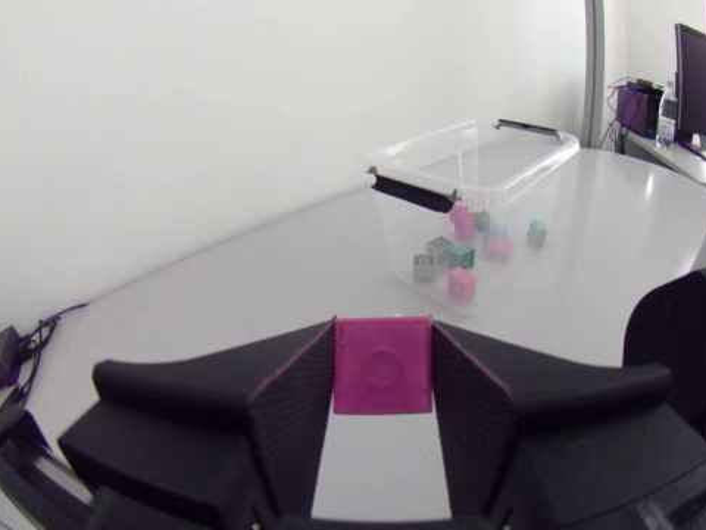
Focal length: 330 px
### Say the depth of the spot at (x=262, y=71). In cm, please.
about 53 centimeters

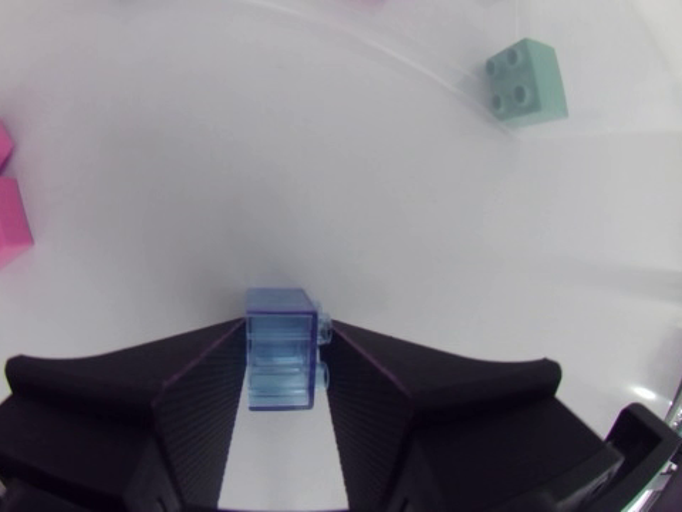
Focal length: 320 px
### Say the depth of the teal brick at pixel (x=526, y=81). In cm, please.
about 10 centimeters

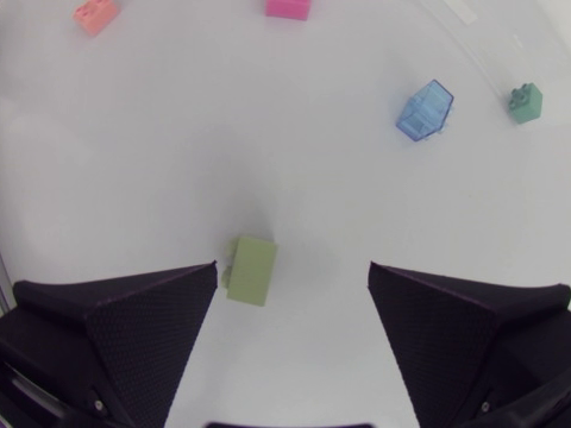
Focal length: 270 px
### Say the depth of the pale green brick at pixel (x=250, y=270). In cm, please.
about 12 centimeters

